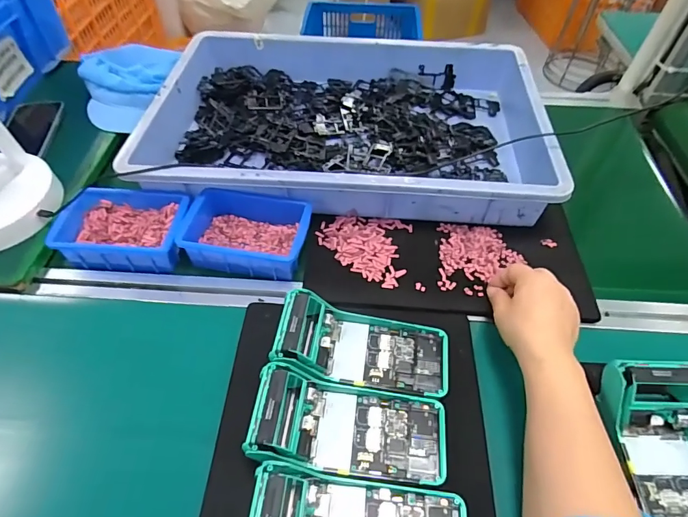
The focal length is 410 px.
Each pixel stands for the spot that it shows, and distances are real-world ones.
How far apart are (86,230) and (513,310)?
1.668 ft

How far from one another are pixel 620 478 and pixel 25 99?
3.050 ft

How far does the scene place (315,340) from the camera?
0.394m

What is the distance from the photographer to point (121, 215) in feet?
1.746

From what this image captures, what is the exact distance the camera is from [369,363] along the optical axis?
0.420m

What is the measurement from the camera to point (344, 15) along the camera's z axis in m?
1.657

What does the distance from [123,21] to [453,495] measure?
1389 millimetres

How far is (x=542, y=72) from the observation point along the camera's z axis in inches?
78.21

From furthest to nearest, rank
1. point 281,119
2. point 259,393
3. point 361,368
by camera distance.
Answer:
point 281,119, point 361,368, point 259,393

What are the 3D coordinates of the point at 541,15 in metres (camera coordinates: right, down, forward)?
(0.967, -1.190, 2.027)

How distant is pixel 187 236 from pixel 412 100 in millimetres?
427

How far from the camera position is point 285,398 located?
34.8 cm

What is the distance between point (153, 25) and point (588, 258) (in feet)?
4.793

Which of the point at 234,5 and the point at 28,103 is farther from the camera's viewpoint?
the point at 234,5

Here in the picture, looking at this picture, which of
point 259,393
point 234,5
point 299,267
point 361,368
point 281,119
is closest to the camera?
point 259,393

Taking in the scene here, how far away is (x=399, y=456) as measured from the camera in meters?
0.367

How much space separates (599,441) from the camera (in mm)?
336

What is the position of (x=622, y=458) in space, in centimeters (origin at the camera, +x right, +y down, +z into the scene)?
(24.3, 17.4, 36.1)

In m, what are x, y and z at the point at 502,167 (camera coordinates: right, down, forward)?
(0.231, -0.132, 0.601)

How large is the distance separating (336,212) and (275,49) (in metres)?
0.359

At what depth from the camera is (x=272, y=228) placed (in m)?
0.547

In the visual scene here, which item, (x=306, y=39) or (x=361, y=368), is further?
(x=306, y=39)

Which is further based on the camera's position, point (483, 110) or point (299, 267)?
point (483, 110)
